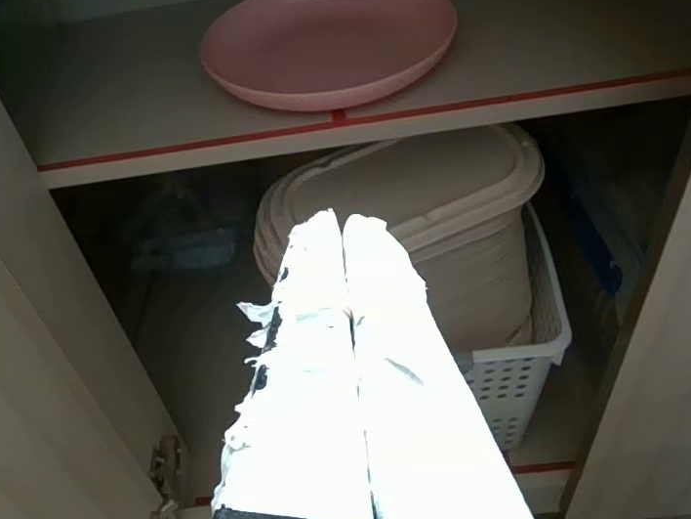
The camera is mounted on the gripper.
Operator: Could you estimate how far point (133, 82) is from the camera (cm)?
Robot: 52.0
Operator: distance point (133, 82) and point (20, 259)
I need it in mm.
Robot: 197
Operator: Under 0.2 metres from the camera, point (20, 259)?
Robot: no
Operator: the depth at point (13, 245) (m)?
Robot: 0.389
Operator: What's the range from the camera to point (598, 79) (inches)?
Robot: 17.8
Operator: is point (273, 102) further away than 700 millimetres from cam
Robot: no
